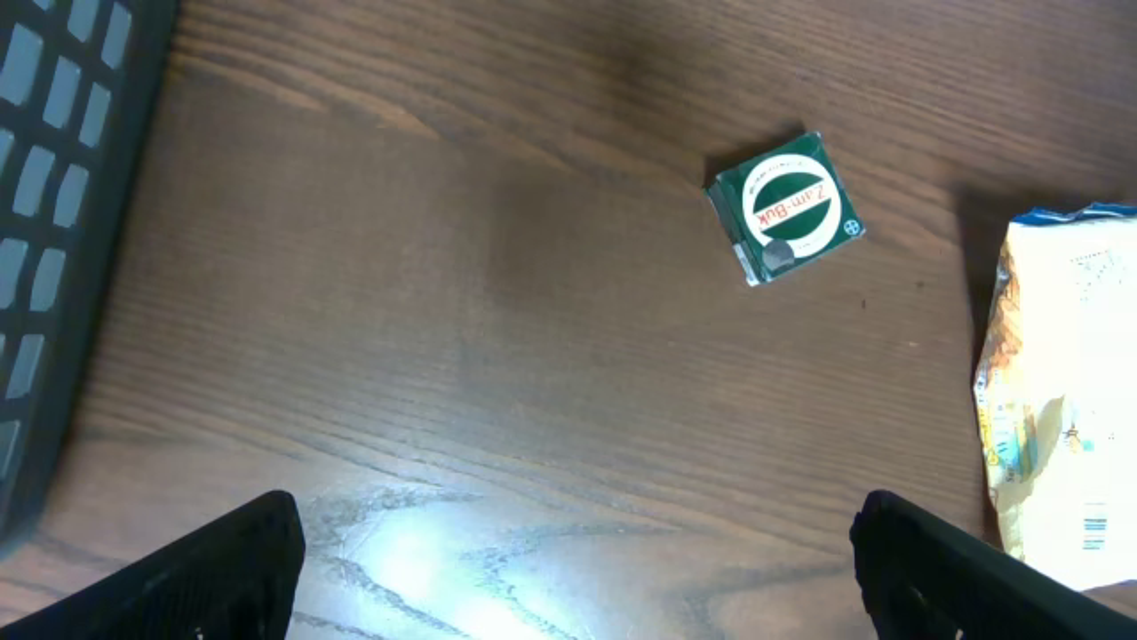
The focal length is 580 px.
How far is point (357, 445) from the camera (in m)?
0.297
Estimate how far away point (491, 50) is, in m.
0.318
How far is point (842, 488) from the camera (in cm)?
32.5
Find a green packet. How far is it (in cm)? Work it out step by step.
Pixel: (784, 207)
Opposite edges: (729, 234), (839, 181)
Size in pixels = √((839 − 729)² + (234 − 181)²) = 122 px
Actual size ≈ 6.5 cm
Depth = focal length × actual size ÷ size in pixels = 580 × 6.5 ÷ 122 = 30.9 cm
